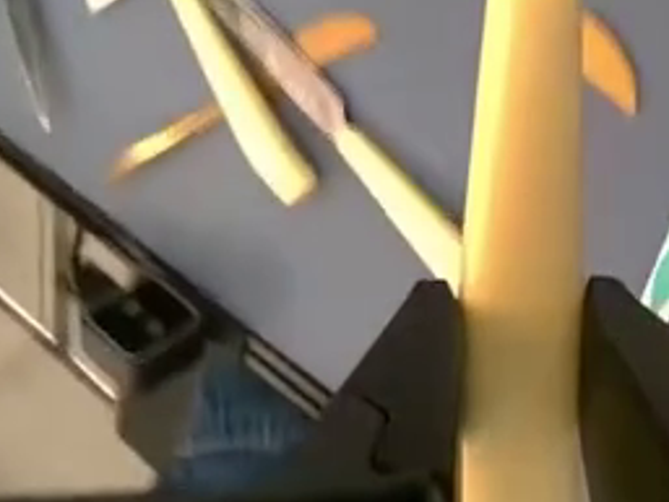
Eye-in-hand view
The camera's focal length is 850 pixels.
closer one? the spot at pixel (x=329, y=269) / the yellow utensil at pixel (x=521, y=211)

The yellow utensil at pixel (x=521, y=211).

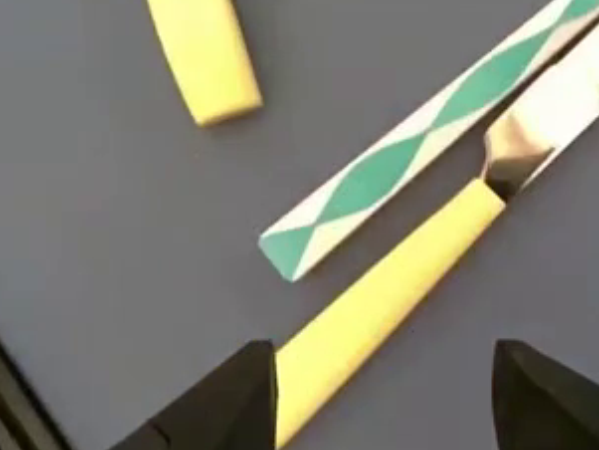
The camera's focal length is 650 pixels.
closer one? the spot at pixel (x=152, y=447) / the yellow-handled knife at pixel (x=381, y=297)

The spot at pixel (x=152, y=447).

